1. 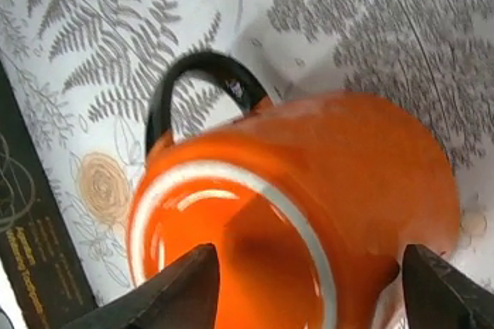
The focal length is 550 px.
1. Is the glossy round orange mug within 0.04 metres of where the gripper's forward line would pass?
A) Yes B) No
A
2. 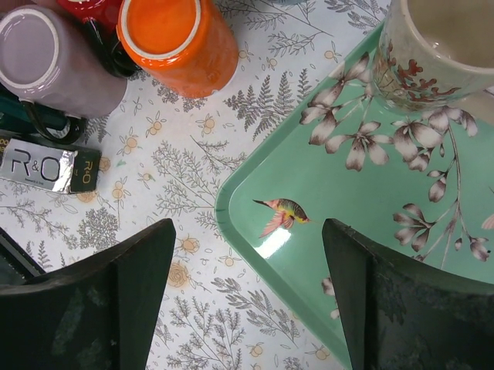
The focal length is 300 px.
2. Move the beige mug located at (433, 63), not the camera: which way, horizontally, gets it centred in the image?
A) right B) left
B
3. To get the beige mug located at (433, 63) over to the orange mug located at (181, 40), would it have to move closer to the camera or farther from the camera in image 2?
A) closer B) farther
B
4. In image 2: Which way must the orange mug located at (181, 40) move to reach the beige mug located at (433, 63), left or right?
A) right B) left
A
